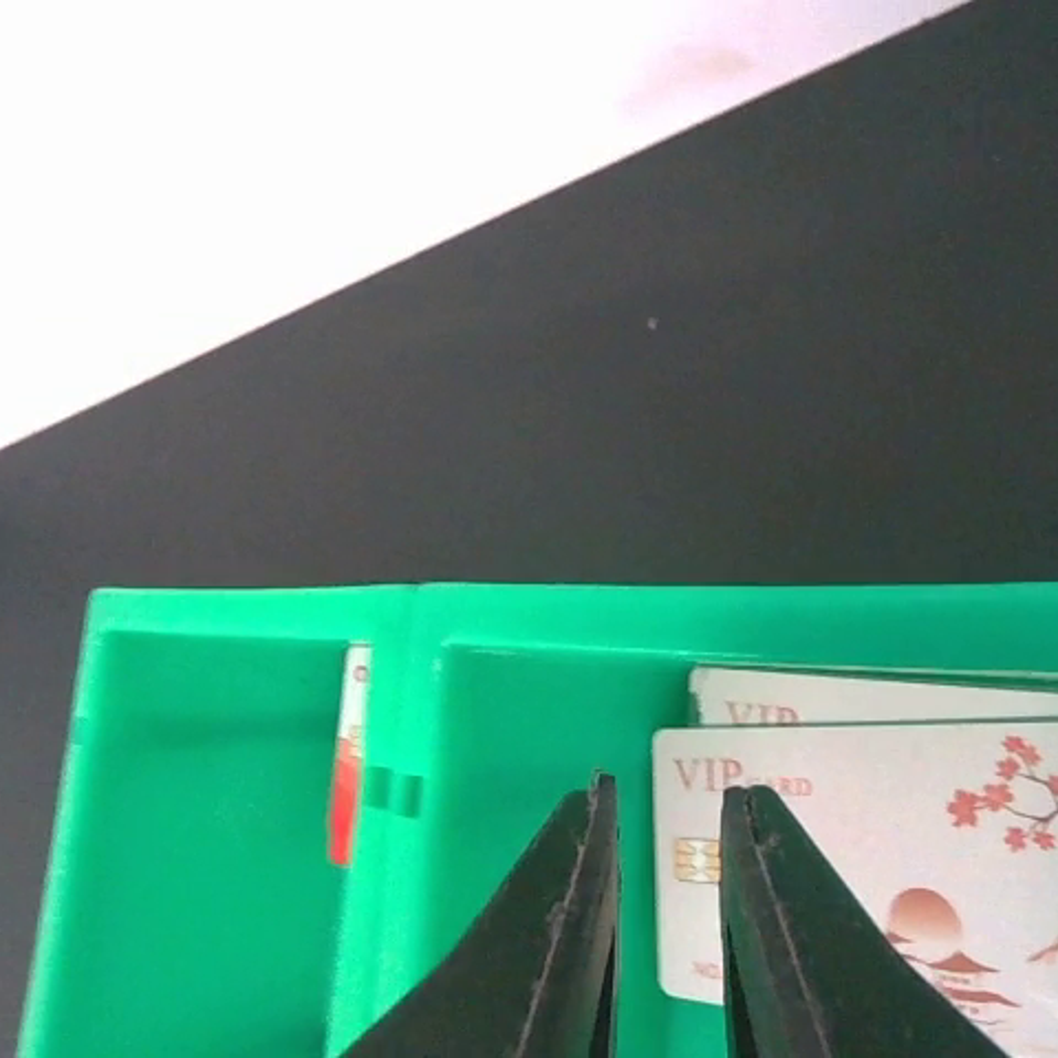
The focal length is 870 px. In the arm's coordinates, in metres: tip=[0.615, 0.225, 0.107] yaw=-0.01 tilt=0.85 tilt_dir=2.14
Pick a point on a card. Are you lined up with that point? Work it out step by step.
Card: pixel (977, 876)
Where the gripper would land if lowered vertically: (891, 791)
Gap right in the image: about 0.014 m
Gap up in the image: about -0.014 m
Image right, in the arm's axes = (cos(yaw), sin(yaw)) = (cos(-0.01), sin(-0.01)) = (1.000, -0.010)
Image up, in the arm's axes = (-sin(yaw), cos(yaw)) = (0.010, 1.000)
Move = gap right * image right + gap up * image up = 0.014 * (1.000, -0.010) + (-0.014) * (0.010, 1.000) = (0.014, -0.014) m
New position = tip + move = (0.615, 0.225) + (0.014, -0.014) = (0.629, 0.211) m
Distance to move = sqrt(0.014^2 + (-0.014)^2) = 0.01980 m
Lined up (within 0.02 m)? 0.01980 < 0.02, so yes
